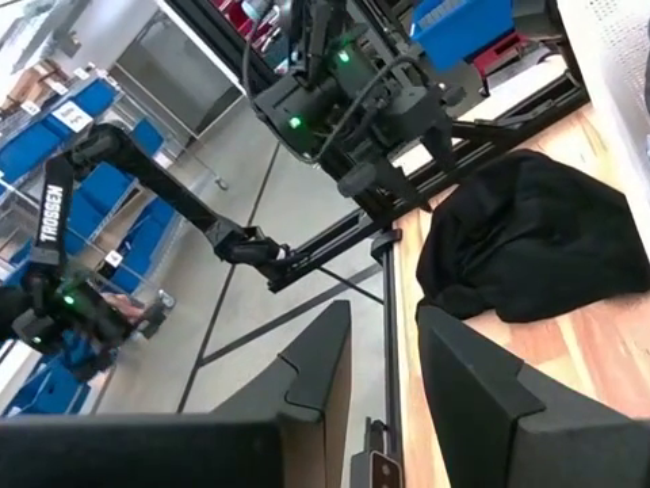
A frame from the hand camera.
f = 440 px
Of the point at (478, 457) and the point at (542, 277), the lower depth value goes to the point at (478, 457).
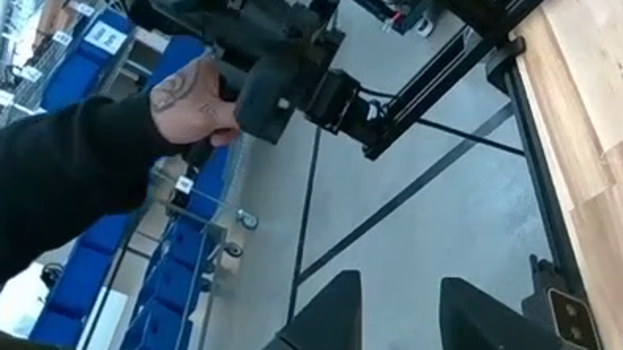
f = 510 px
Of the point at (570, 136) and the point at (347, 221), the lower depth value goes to the point at (570, 136).
